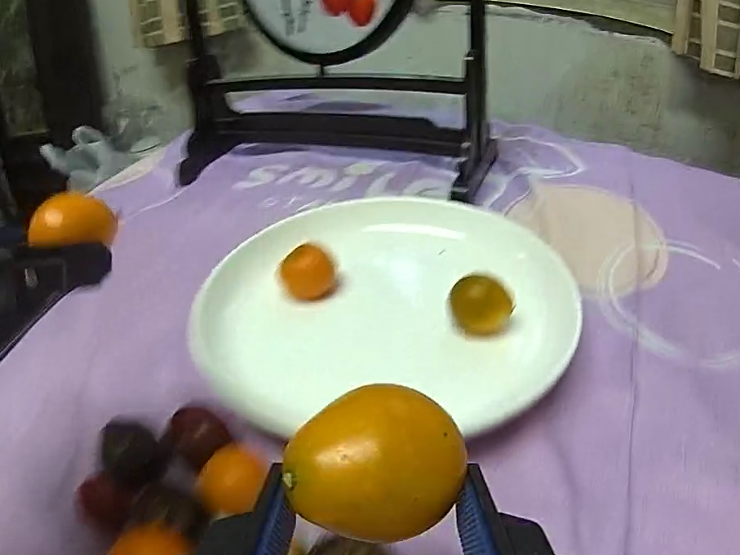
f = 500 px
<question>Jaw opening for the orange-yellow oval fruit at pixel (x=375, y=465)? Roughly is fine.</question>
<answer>4cm.</answer>
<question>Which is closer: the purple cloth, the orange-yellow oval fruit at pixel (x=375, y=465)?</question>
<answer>The orange-yellow oval fruit.</answer>
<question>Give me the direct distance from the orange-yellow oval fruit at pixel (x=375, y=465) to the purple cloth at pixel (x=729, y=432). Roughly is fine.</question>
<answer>27cm.</answer>
